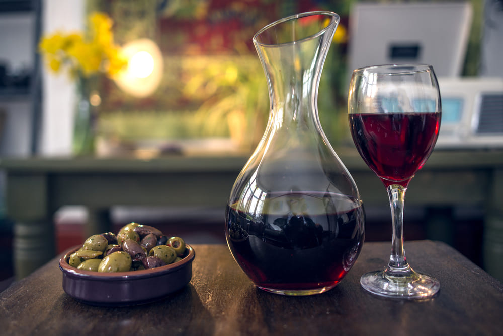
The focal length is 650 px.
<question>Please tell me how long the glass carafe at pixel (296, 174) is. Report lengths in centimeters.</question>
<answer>23.9 cm</answer>
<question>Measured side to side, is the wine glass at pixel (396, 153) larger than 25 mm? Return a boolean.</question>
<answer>true</answer>
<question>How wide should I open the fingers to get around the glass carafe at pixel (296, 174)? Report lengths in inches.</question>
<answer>3.8 in</answer>
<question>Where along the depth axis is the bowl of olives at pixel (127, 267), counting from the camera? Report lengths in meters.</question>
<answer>0.539 m</answer>
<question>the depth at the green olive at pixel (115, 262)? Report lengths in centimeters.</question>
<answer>53.7 cm</answer>
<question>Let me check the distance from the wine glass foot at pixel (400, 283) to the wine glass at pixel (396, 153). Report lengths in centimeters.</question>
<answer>11.3 cm</answer>
